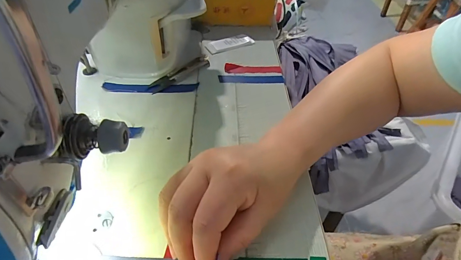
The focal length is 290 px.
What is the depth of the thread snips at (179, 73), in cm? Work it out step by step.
Edge pixels: (152, 90), (208, 58)
Real size ≈ 9.0 cm
Apparent size = √((208 - 152)² + (90 - 58)²) = 64 px
Depth = focal length · real size / apparent size = 290 · 9.0 / 64 = 40.8 cm
